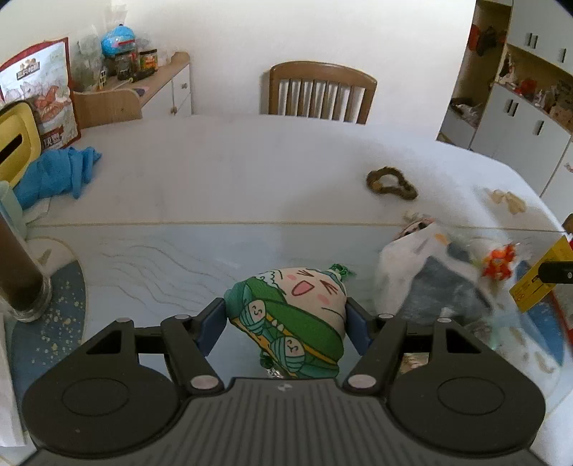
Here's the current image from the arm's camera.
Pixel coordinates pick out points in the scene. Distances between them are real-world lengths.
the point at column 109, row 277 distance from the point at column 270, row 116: 42.6 cm
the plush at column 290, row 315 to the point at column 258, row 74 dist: 113.8 cm
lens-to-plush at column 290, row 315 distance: 12.3 cm
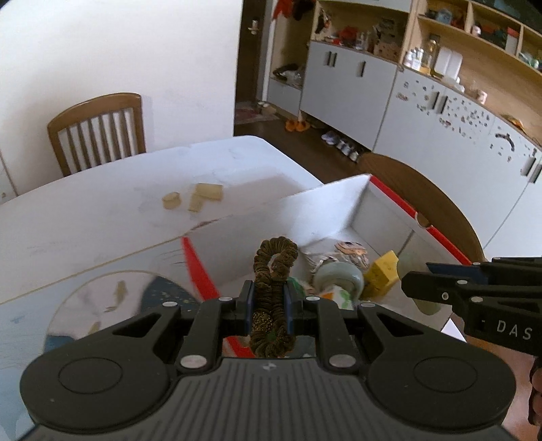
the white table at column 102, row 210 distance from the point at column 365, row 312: 46.2 cm
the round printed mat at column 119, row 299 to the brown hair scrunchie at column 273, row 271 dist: 24.6 cm
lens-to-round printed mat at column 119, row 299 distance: 28.5 cm
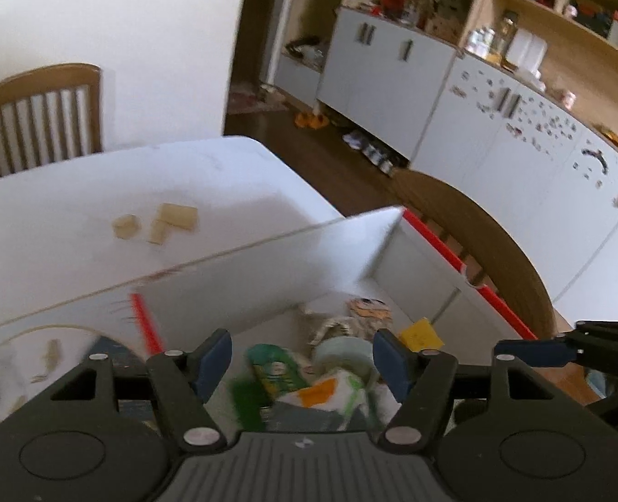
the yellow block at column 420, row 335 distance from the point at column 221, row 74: 128.3 cm
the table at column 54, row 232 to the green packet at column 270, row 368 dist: 33.1 cm
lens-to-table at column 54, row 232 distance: 35.5 cm
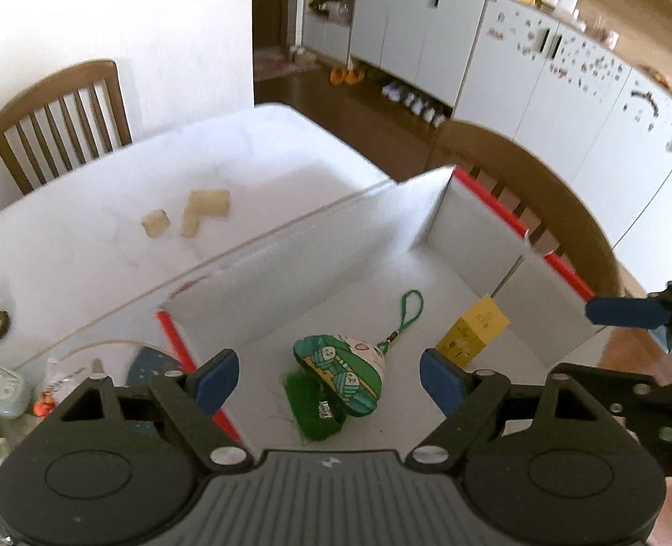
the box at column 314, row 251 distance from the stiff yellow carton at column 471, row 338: 14.1 cm
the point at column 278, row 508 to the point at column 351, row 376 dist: 20.4 cm
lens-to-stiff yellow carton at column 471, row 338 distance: 25.3 cm
